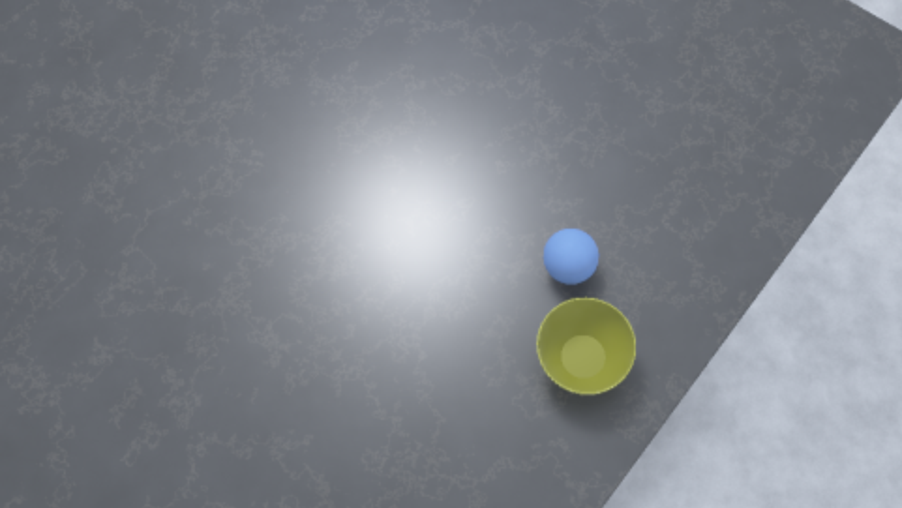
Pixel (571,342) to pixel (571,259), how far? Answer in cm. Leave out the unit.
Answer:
8.6
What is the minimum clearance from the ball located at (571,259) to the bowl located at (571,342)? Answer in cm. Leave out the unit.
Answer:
2.4
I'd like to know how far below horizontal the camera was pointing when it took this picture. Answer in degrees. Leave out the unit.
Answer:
67
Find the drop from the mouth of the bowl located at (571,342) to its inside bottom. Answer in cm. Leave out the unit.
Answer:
4.1
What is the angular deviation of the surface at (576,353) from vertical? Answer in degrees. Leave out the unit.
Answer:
90
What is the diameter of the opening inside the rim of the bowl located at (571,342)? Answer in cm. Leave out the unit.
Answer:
9.2
